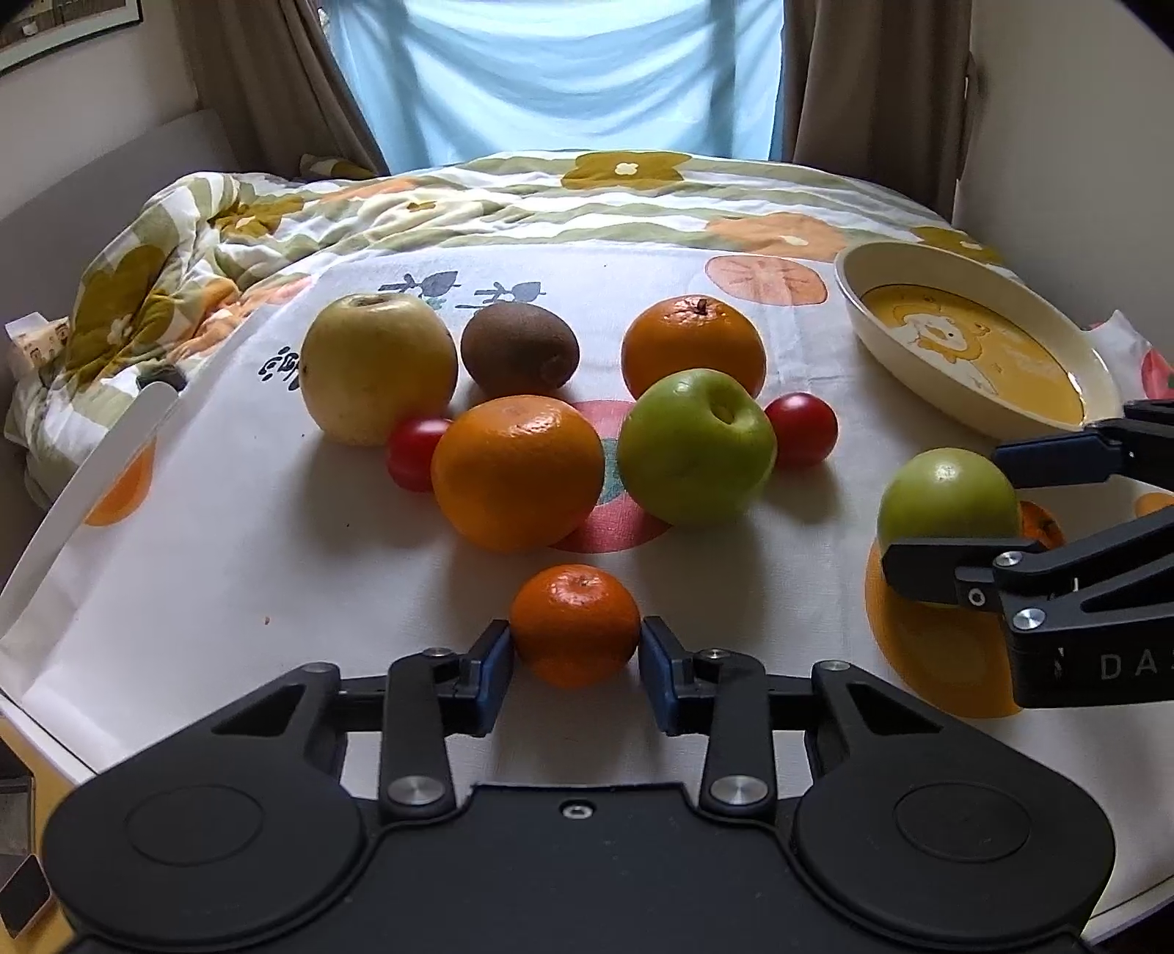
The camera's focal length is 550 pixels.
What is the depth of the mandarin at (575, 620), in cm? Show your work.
True size ≈ 3.5 cm
Edge pixels: (563, 564), (589, 686)
Apparent size = √((589 − 563)² + (686 − 564)²) = 125 px
Depth = focal length × true size / apparent size = 550 × 3.5 / 125 = 15.4 cm
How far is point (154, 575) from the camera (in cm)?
19.1
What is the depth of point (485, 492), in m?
0.17
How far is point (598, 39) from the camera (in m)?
1.09
